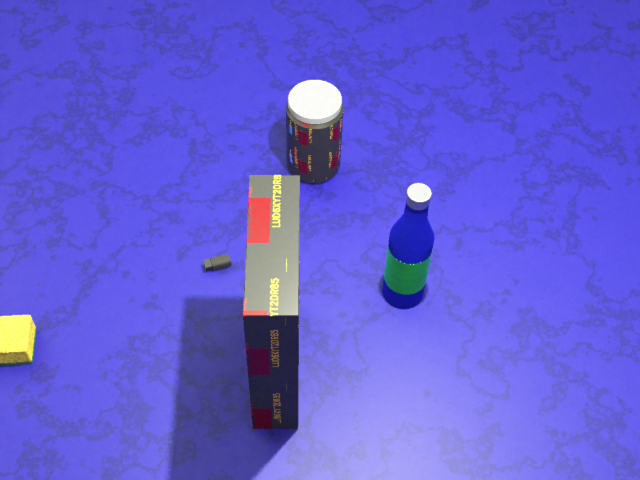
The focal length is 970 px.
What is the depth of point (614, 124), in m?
1.597
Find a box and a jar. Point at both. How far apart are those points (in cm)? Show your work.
Box: at (272, 300), depth ≈ 104.5 cm
Jar: at (314, 131), depth ≈ 140.6 cm
Gap across the image ≈ 22.8 cm
Depth gap = 140.6 − 104.5 = 36.1 cm
Straight-line distance = √(gap across the image² + depth gap²) = √(22.8² + 36.1²) = 42.7 cm
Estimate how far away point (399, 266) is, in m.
1.297
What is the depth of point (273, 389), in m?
1.175
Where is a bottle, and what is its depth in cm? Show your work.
Pixel: (409, 251)
Opposite edges: (388, 242), (431, 250)
Size in the image = √((431 − 388)² + (250 − 242)²) = 44 px
Actual size ≈ 5.8 cm
Distance = focal length × actual size / size in the image = 970 × 5.8 / 44 = 127.9 cm
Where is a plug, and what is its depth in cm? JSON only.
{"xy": [217, 262], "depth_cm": 140.0}
